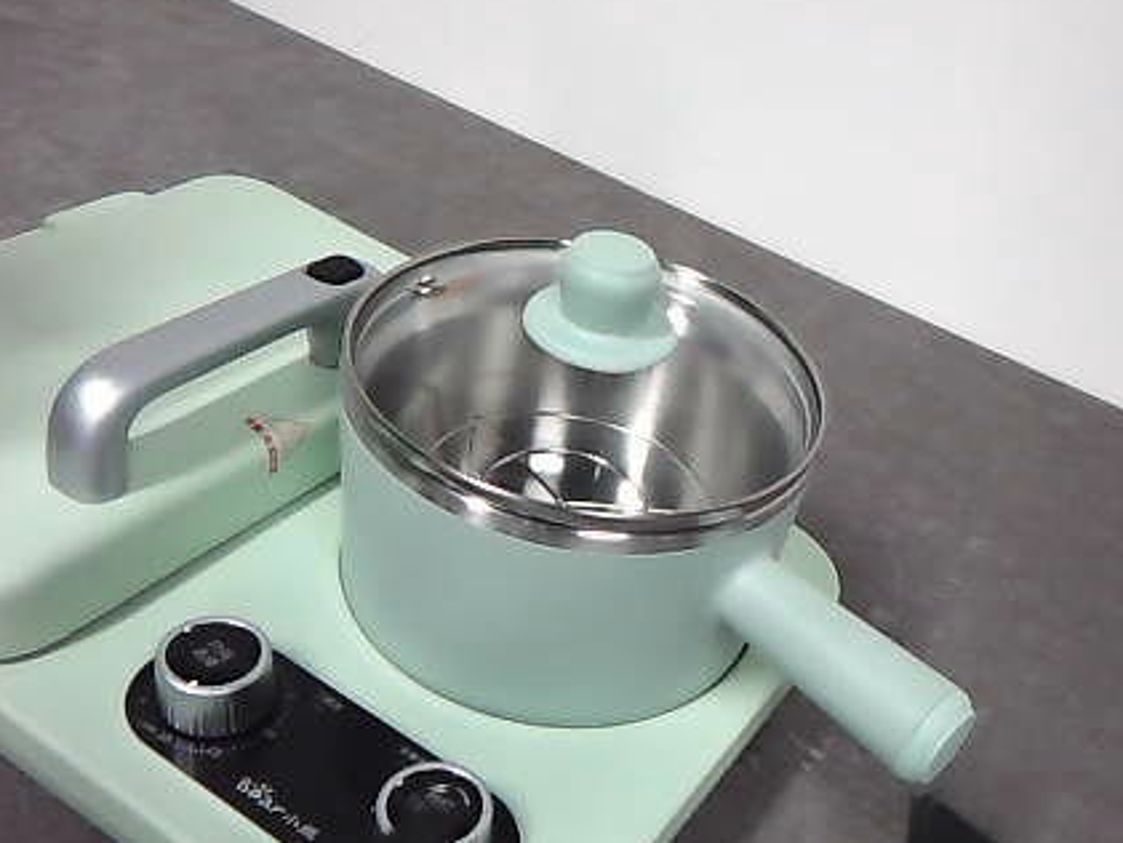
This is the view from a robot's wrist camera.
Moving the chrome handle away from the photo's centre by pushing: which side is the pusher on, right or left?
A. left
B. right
B
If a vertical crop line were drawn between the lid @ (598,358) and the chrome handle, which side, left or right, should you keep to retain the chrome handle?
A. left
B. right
A
